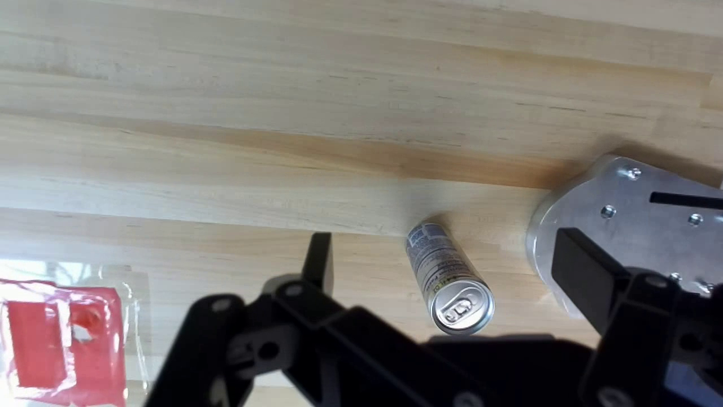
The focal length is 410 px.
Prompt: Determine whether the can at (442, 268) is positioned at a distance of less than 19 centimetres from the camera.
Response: Nope.

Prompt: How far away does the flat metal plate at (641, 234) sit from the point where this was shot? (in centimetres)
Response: The camera is 45 centimetres from the flat metal plate at (641, 234).

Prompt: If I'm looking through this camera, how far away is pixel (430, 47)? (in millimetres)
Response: Maybe 404 millimetres.

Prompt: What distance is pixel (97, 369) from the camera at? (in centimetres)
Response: Estimated at 49 centimetres.

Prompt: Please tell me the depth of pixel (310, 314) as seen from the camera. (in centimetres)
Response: Maybe 10 centimetres.

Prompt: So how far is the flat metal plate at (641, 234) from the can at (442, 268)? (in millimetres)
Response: Close to 254 millimetres.

